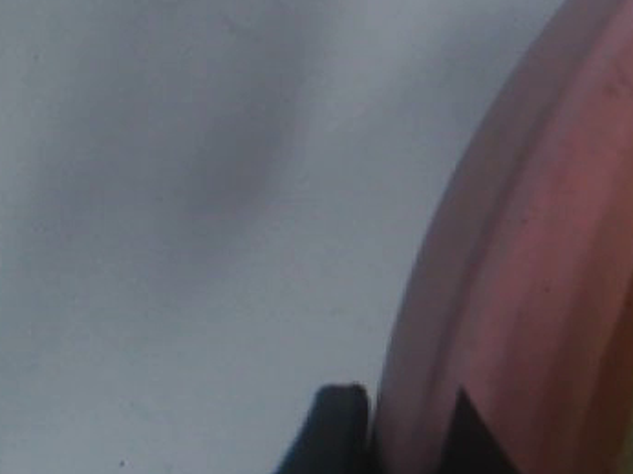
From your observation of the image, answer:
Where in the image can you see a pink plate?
[529,229]

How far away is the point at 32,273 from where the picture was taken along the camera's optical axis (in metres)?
0.25

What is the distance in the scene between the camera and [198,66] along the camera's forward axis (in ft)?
0.85

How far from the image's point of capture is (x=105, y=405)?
26.1 centimetres

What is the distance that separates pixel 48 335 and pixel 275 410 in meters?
0.07

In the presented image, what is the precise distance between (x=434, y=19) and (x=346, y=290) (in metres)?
0.09

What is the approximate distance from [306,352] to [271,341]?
0.01m

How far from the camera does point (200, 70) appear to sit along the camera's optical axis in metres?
0.26

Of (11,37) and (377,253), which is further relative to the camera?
(377,253)

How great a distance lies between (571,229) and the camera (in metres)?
0.12

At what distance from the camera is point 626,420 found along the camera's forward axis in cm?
12.4

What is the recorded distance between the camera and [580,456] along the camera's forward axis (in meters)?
0.13

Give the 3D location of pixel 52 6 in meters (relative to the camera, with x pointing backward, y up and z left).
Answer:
(-0.243, 0.060, 0.069)

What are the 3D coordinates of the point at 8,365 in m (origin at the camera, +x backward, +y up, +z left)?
(-0.250, -0.034, 0.081)

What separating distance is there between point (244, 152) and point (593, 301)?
15.8cm

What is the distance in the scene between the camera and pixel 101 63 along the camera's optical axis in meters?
0.25

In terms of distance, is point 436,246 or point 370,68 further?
point 370,68
